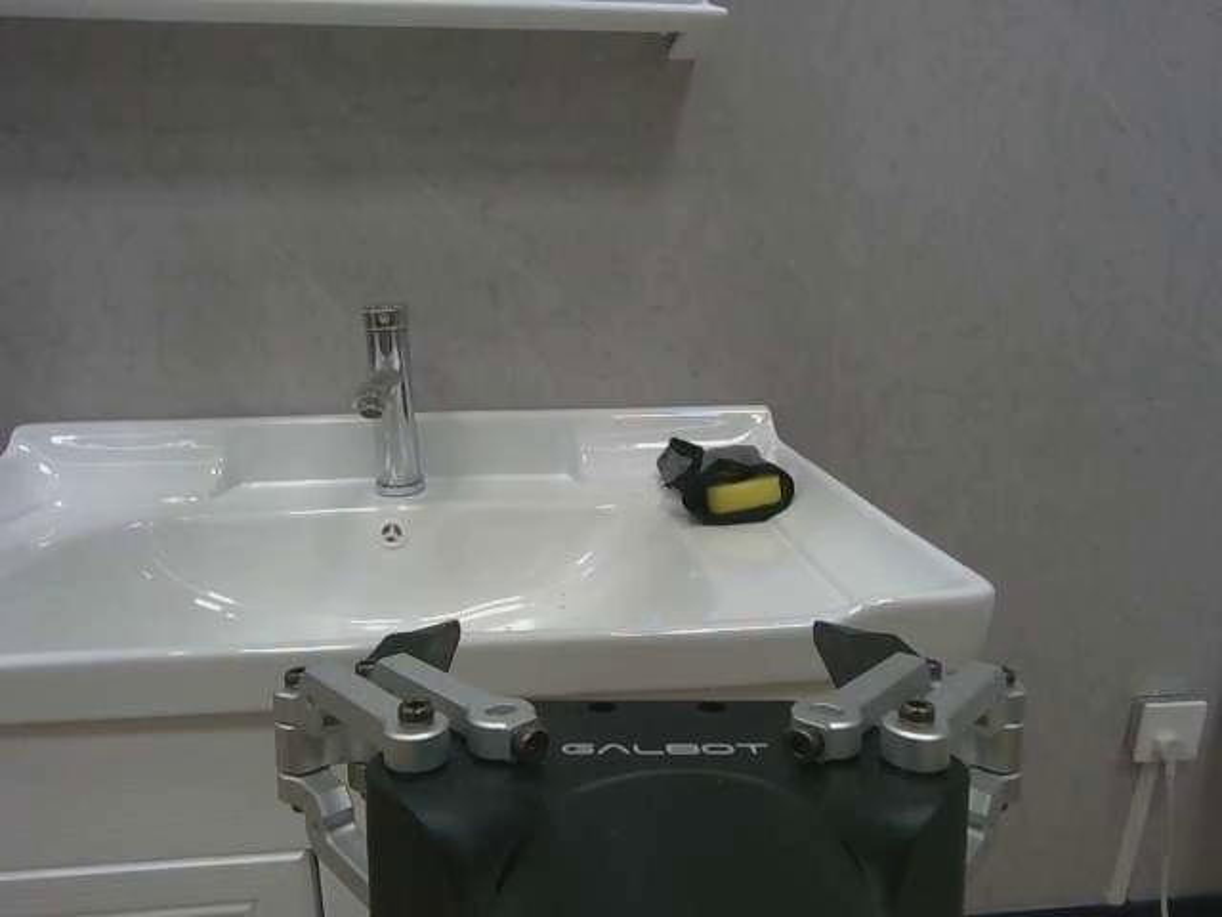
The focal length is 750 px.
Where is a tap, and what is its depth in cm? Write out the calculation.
Location: (384, 342)
Edges: (374, 307), (395, 495)
Size in the image = sqrt((395 - 374)^2 + (495 - 307)^2) = 189 px
Real size: about 18.9 cm
Depth = focal length * real size / size in the image = 750 * 18.9 / 189 = 75.0 cm
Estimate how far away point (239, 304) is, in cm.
77.7
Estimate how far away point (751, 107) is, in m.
0.778
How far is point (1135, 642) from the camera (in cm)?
97.4
